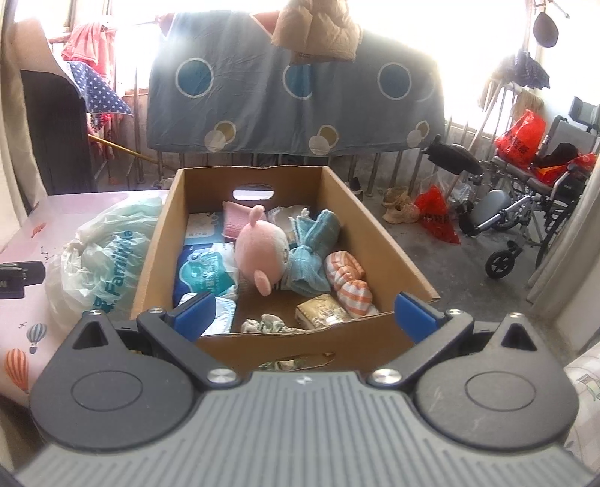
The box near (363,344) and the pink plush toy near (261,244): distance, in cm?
I get 18.3 centimeters.
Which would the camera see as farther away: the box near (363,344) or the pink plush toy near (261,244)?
It's the pink plush toy.
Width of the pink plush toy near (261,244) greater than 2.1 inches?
yes
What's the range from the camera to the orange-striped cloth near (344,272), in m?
About 0.379 meters.
